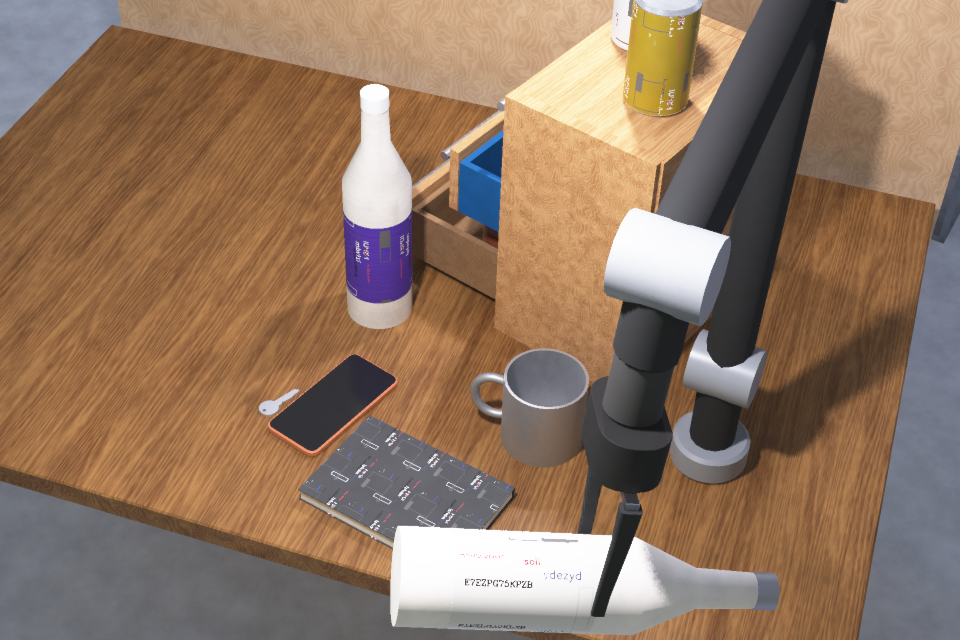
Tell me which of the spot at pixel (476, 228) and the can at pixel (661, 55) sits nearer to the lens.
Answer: can at pixel (661, 55)
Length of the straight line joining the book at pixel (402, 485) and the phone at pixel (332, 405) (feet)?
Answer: 0.5
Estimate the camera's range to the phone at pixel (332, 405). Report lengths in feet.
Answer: 5.3
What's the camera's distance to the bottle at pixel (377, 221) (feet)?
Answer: 5.3
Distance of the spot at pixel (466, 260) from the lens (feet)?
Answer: 5.7
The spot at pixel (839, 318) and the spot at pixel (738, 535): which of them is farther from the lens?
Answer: spot at pixel (839, 318)
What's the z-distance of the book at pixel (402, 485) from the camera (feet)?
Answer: 5.0
